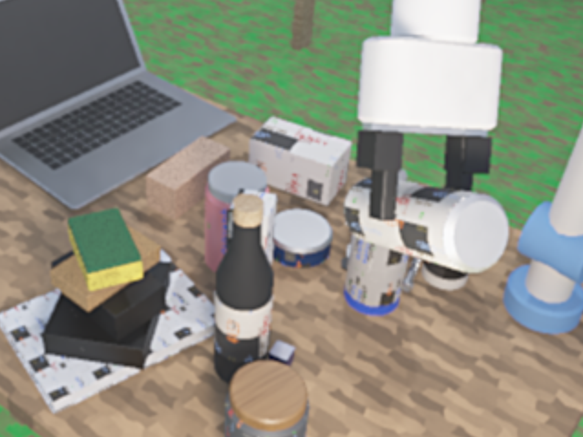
**Does the camera see the sponge at column 105, row 249 at a greater distance than the laptop at column 68, row 86? Write 1 for yes and 0 for no.**
0

**Does the box at column 185, row 178 appear deeper in the image than the can at column 434, row 225? Write 1 for yes and 0 for no.**
1

**depth check: the surface at column 59, row 253 vs the surface at column 108, row 103, which is farther
Answer in a sentence.**
Of the surface at column 59, row 253 and the surface at column 108, row 103, the one with the larger depth is the surface at column 108, row 103.

**Determine whether the surface at column 368, row 291 is positioned at a distance of less than 55 cm from the camera. Write 1 for yes and 0 for no.**
0

**distance from camera to the surface at column 286, row 185? Answer in a sentence.**
In this image, the depth of the surface at column 286, row 185 is roughly 117.3 cm.

**Has the surface at column 66, row 57 got more than 200 cm of space between it and the camera? Write 1 for yes and 0 for no.**
0

**From where the camera is, is the surface at column 203, row 90 the more distant one compared to the surface at column 99, row 181? Write 1 for yes and 0 for no.**
1

